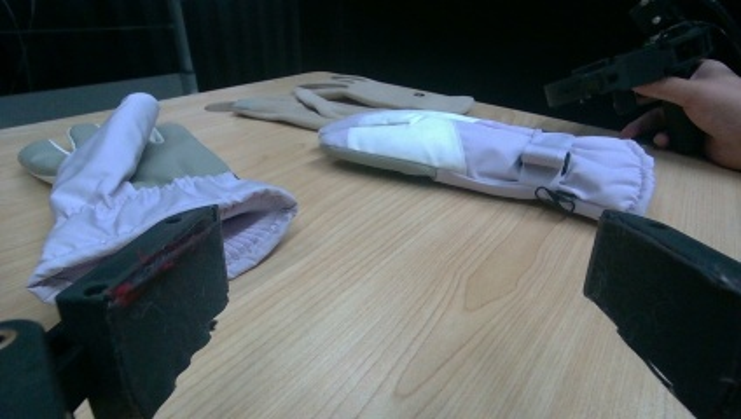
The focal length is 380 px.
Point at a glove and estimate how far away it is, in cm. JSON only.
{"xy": [588, 173], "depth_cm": 24.3}
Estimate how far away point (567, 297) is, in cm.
19.1
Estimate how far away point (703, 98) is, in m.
0.322
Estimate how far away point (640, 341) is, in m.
0.076
